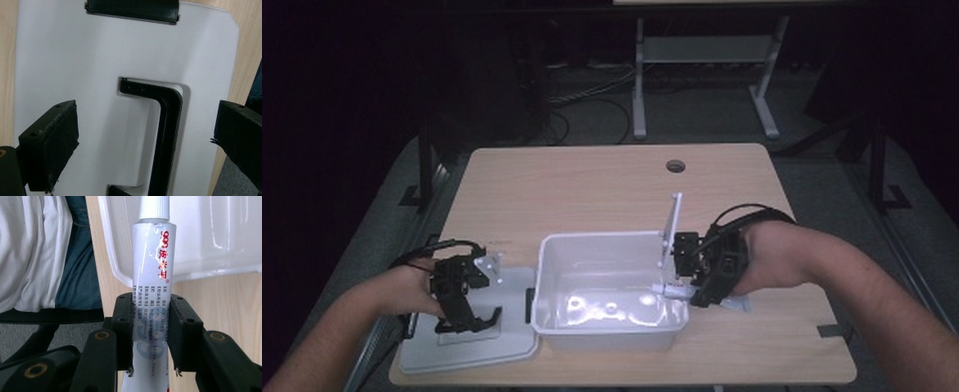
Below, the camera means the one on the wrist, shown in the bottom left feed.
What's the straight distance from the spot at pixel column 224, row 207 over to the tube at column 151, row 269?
24.8 centimetres

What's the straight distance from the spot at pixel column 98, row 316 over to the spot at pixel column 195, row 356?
43.5 centimetres

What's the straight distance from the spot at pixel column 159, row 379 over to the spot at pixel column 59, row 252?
29.3 centimetres

